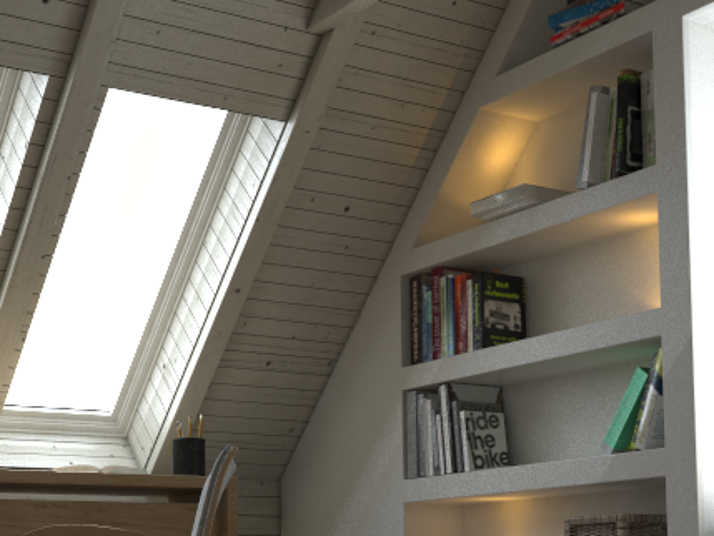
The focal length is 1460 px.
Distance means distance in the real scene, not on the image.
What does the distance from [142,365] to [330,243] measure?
2.34ft

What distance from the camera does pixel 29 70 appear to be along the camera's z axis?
11.6 feet

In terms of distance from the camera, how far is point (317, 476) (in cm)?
450

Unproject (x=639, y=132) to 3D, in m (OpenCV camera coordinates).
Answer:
(0.67, -0.32, 3.51)

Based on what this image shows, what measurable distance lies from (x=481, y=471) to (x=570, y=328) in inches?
19.2

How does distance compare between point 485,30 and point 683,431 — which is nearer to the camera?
point 683,431

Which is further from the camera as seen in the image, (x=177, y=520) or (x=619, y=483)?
(x=177, y=520)

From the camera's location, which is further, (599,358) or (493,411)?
(493,411)

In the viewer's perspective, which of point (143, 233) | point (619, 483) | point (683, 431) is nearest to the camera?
point (683, 431)

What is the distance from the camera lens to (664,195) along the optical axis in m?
3.36

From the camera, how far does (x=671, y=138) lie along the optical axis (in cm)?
337

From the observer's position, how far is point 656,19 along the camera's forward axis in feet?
11.4

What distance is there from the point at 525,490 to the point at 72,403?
1548mm

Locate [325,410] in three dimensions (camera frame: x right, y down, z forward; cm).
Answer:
(-10, 44, 450)

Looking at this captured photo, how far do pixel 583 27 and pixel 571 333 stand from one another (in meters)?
0.75

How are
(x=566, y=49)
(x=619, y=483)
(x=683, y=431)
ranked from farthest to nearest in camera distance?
(x=566, y=49), (x=619, y=483), (x=683, y=431)

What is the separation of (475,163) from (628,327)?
2.87 ft

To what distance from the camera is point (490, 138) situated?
4.09 m

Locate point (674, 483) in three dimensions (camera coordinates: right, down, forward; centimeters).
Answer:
(71, 48, 322)

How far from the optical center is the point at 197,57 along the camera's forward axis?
3.67m

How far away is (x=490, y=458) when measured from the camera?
3944 mm

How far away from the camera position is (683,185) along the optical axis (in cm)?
332

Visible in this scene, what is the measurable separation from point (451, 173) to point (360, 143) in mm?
275
